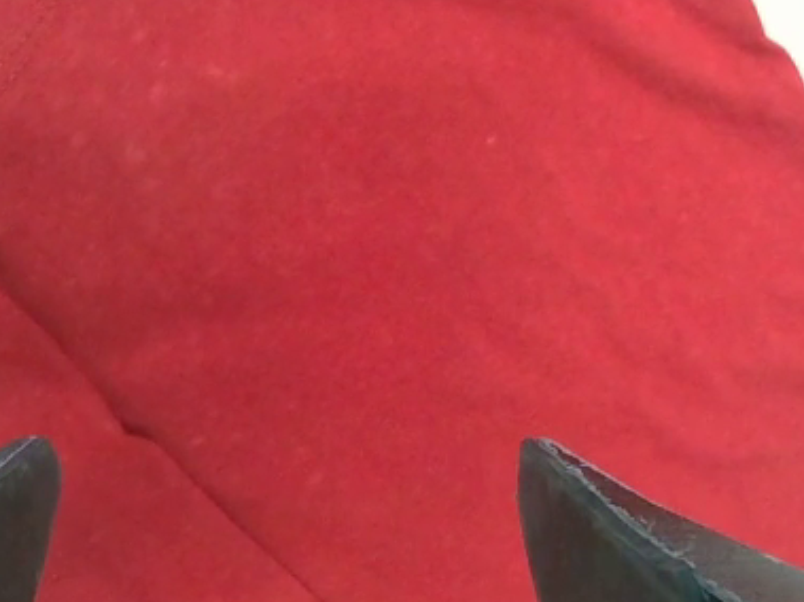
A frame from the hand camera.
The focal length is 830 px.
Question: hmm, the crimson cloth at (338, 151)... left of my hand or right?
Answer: right

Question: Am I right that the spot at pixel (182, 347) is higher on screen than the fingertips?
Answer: yes

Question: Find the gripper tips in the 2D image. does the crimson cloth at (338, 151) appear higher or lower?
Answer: higher

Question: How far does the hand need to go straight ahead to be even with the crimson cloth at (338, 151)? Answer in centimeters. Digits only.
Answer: 11.5

